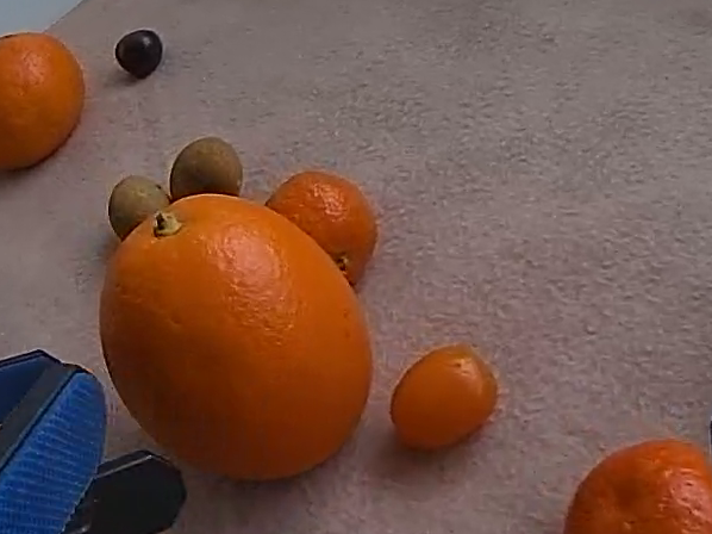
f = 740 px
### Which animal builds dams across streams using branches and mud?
Beavers build dams out of branches and mud.

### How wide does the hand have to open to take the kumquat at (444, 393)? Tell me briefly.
Probably around 29 millimeters.

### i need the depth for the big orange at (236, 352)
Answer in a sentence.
The depth is 150 millimeters.

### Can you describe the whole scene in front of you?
Several orange fruits of different sizes are spread over a pinkish, carpet-like surface, with two small brownish round fruits behind the largest one. A small dark round item lies near the top left. Part of my blue and black gripper shows at the lower left.

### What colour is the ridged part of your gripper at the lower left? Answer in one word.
Blue

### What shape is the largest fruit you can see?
It is a rounded oval, a bit like an egg.

